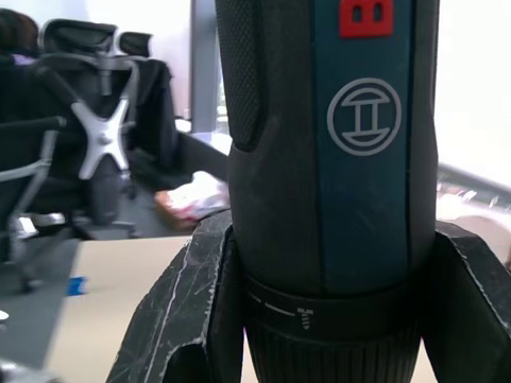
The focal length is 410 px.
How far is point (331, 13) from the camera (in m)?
0.057
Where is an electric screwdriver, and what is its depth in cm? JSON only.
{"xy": [327, 7], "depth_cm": 5.7}
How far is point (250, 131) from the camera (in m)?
0.064
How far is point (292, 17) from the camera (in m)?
0.058
